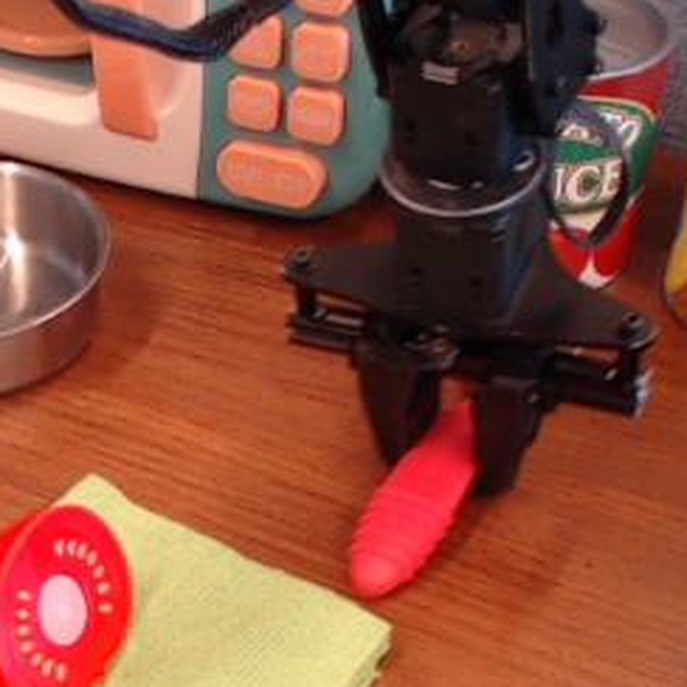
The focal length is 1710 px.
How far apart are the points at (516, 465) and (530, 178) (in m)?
0.094
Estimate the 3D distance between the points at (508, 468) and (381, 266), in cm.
6.8
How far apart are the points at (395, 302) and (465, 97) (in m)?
0.075
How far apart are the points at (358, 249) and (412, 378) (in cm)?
4.0
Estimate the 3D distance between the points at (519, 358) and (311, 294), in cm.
6.3
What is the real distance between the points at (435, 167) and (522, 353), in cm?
6.5
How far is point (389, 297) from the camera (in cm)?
46.6
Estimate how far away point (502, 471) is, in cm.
49.1
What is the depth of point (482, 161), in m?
0.412
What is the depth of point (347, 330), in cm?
48.8
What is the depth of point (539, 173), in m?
0.422
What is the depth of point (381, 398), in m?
0.489
